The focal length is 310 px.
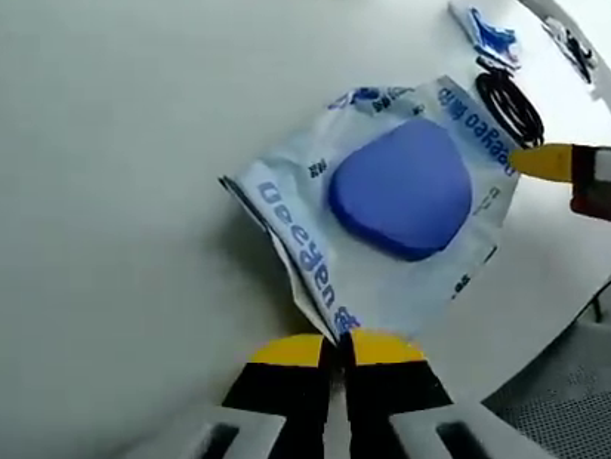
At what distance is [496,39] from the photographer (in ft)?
1.10

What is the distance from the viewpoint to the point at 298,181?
0.461ft

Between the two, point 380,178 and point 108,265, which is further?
point 380,178

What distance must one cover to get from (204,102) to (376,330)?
14.3cm

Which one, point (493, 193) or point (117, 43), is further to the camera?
point (493, 193)

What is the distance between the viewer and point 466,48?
0.30 m

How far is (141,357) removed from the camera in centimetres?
10.6

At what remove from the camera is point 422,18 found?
0.29 m

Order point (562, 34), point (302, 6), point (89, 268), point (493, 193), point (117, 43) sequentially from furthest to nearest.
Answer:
point (562, 34)
point (302, 6)
point (493, 193)
point (117, 43)
point (89, 268)

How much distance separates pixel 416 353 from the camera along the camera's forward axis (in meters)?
0.09

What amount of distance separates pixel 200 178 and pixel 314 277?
2.72 inches

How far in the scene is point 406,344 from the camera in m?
0.10

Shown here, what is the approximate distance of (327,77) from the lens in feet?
0.62

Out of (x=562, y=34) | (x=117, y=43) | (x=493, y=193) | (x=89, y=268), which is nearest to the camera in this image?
(x=89, y=268)

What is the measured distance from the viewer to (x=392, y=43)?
0.24 meters

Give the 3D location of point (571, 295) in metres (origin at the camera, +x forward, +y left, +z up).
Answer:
(0.216, -0.253, -0.074)

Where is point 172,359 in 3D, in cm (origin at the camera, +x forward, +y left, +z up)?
(11.1, 5.4, -5.3)

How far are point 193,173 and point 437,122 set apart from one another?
0.16m

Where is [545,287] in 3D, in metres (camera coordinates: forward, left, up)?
(0.203, -0.197, -0.056)

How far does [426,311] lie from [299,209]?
84 mm

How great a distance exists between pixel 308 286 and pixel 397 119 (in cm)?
12.4

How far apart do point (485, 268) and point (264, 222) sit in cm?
15.3
